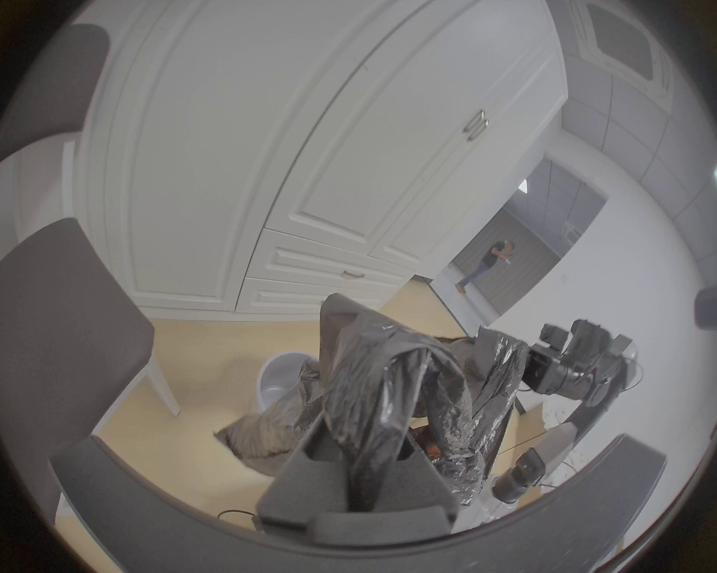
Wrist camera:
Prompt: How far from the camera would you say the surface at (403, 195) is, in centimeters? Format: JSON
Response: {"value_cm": 58}

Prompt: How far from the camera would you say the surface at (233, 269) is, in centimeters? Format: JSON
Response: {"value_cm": 51}

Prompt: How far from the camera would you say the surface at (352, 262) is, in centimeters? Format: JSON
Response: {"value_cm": 74}

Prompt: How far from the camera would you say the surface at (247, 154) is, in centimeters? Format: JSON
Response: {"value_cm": 31}

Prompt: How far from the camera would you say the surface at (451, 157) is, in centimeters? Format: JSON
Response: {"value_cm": 53}

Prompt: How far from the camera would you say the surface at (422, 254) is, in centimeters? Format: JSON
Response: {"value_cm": 92}

